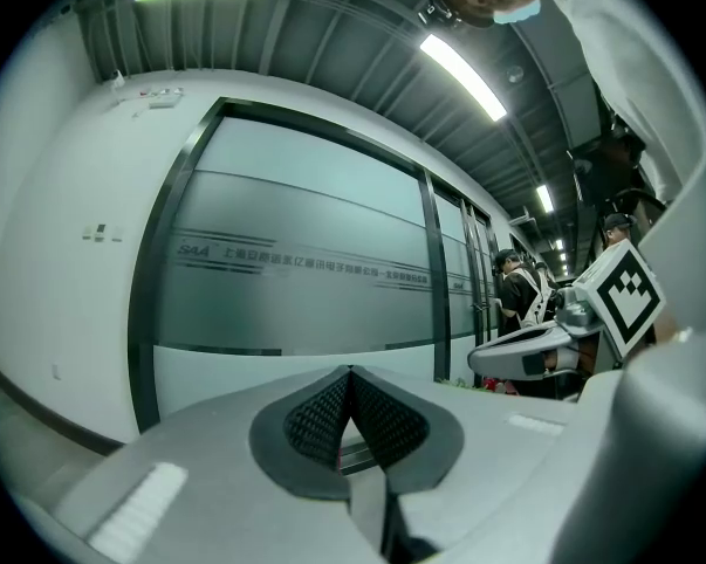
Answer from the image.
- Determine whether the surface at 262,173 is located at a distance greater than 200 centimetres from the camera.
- no
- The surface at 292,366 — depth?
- approx. 87.6 centimetres
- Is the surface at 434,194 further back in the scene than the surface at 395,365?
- yes
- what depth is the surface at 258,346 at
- approx. 81.6 centimetres
